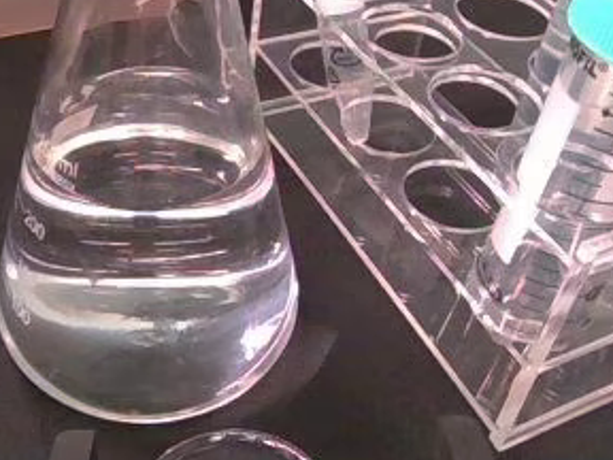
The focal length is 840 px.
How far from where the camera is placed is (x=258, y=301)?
0.701ft

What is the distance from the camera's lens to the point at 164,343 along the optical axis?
20.5 cm

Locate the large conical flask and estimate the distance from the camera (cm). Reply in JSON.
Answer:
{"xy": [145, 141], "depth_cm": 18.0}

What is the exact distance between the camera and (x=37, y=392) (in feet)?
0.732

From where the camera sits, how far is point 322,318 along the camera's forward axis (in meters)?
0.259

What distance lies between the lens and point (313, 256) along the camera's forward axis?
27.6 centimetres

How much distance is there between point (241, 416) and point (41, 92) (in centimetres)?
10.3

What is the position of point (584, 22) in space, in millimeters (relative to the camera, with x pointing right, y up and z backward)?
(56, 42, -171)

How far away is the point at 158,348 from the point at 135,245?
0.094 feet

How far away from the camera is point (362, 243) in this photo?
0.919ft

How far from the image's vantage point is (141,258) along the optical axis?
19.3cm

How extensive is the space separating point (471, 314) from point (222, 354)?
7.6cm

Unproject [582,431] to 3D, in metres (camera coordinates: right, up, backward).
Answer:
(0.076, -0.055, -0.244)

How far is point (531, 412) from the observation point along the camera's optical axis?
0.239 metres

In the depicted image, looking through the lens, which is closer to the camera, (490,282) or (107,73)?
(107,73)

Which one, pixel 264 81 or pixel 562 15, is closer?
pixel 562 15

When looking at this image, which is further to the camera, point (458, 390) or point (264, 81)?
point (264, 81)

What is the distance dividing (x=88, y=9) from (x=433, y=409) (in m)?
0.145
